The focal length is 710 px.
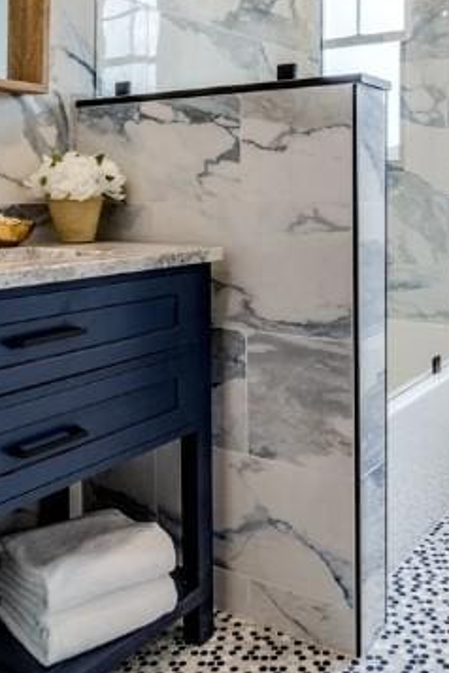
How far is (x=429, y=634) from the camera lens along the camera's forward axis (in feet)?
5.75

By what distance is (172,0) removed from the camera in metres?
2.22

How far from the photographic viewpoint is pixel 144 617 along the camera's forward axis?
163cm

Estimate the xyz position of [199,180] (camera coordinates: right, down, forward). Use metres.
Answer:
(-0.06, -0.39, 1.76)

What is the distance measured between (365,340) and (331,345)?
8 cm

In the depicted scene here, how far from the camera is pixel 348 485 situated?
5.32 feet

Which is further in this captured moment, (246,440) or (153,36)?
(153,36)

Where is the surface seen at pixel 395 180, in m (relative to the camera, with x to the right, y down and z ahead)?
(0.51, -0.47, 2.06)

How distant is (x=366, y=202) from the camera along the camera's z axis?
153 centimetres

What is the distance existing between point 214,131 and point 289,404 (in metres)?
0.68

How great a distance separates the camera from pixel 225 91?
1.67m

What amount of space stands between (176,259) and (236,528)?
27.6 inches

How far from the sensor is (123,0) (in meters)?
2.08

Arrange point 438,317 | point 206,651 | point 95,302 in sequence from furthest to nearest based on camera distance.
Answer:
point 438,317 > point 206,651 > point 95,302

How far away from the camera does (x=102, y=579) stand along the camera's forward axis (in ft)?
5.19

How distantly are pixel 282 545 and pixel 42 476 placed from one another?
2.16ft

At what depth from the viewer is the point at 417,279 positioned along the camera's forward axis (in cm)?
247

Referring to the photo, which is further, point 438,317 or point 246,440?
point 438,317

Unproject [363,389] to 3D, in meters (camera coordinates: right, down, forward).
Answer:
(0.31, 0.11, 1.59)

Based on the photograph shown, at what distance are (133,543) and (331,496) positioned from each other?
0.44 m

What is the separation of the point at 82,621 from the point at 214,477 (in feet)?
1.44

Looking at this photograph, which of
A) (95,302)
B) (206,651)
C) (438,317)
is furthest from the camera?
(438,317)
